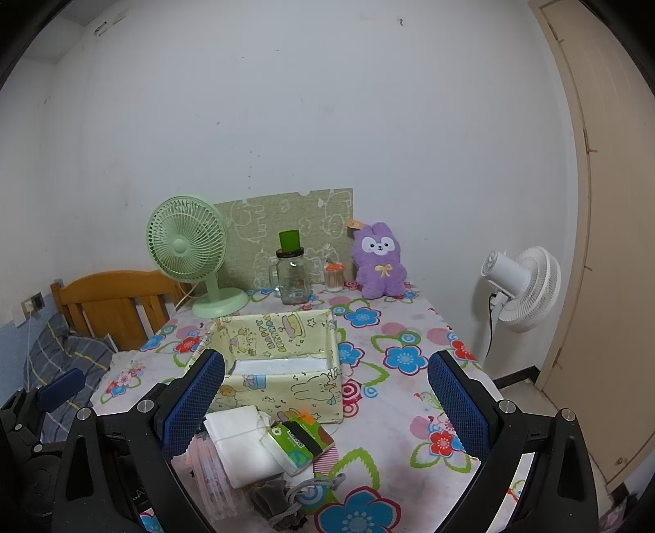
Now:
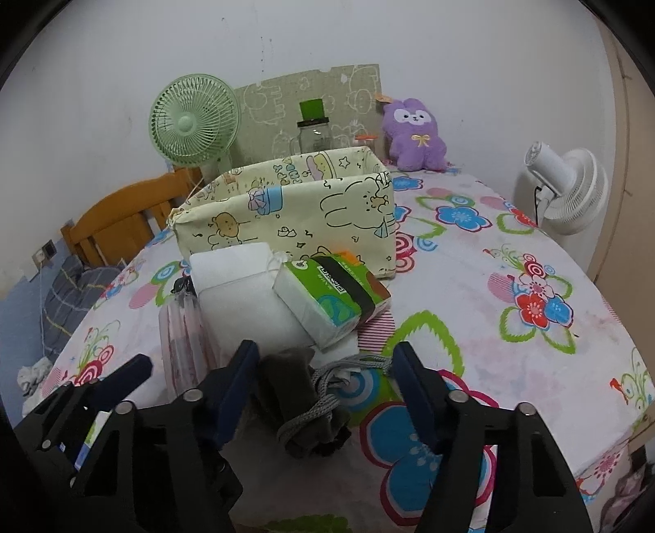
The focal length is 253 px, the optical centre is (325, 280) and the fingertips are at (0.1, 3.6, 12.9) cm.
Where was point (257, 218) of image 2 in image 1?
[248, 390]
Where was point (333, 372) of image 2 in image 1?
[298, 490]
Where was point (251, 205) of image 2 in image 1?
[245, 384]
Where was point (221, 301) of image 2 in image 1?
[231, 447]
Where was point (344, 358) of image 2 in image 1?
[304, 481]
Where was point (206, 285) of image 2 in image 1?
[221, 436]
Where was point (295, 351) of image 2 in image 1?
[276, 483]
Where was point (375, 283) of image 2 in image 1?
[324, 435]
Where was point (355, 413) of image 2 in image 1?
[311, 509]
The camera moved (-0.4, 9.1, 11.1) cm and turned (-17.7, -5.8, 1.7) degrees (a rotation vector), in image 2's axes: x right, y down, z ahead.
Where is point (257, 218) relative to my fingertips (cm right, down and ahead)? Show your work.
Match in image 1: (248, 390)
Lens distortion: too large to triangulate
Estimated depth ≈ 19.4 cm
Right of the camera ≈ -5.5 cm
Down from the camera ≈ -5.0 cm
Offset = (right, down, depth) - fingertips = (-5.5, -5.0, 19.4) - (0.1, 3.6, 12.9) = (-5.6, -8.6, 6.5) cm
Between the fingers? no
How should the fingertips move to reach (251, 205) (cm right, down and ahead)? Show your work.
Match in image 1: (245, 384)
Lens distortion: too large to triangulate
Estimated depth ≈ 18.6 cm
Right of the camera ≈ -5.8 cm
Down from the camera ≈ -5.9 cm
Offset = (right, down, depth) - fingertips = (-5.8, -5.9, 18.6) - (0.1, 3.6, 12.9) = (-5.9, -9.5, 5.7) cm
Between the fingers? no
